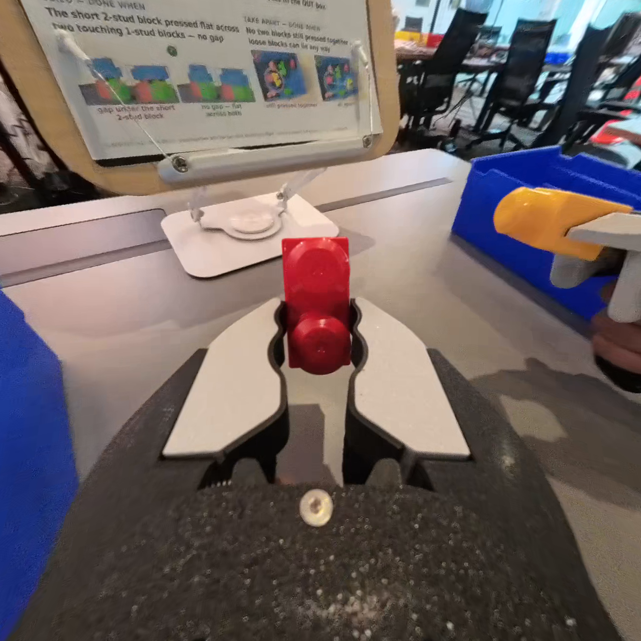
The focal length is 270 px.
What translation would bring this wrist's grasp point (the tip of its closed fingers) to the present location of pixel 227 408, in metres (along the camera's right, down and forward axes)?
(-0.024, 0.033, -0.071)

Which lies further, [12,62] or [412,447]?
[12,62]

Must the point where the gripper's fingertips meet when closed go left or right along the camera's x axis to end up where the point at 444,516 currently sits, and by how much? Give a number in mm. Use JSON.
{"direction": "right", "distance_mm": 23}

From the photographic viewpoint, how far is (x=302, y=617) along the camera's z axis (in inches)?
1.48

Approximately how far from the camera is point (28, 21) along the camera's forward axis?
0.553 feet

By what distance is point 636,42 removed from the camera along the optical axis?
2.758 m

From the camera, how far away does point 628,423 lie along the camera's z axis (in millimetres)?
236

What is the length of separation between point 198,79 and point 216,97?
0.053ft

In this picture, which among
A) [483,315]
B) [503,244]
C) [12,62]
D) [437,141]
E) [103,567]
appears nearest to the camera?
[103,567]

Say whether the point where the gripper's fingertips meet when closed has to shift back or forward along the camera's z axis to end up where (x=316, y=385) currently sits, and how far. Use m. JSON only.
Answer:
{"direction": "forward", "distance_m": 0.097}

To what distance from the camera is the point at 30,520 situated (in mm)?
119

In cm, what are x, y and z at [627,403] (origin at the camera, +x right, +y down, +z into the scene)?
(28.4, 7.7, 24.9)

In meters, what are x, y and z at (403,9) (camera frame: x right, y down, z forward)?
(1.285, -4.835, 4.181)

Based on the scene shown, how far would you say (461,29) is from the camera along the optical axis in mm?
2038

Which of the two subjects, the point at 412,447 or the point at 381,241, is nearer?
the point at 412,447

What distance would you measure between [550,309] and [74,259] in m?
0.584

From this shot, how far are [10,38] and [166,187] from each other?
10.7 centimetres

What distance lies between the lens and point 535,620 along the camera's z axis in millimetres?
38

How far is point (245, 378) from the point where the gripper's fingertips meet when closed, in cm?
7.1

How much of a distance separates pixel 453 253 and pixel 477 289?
0.258ft

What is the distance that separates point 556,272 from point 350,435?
229 millimetres

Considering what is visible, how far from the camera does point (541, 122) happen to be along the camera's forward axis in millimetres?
3612

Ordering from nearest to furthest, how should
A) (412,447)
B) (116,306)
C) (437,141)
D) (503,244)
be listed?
(412,447) < (116,306) < (503,244) < (437,141)

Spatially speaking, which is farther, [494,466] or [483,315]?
[483,315]

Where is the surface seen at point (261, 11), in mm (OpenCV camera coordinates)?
(-49, -261, 227)

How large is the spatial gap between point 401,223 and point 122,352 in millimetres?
417

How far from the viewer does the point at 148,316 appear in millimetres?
280
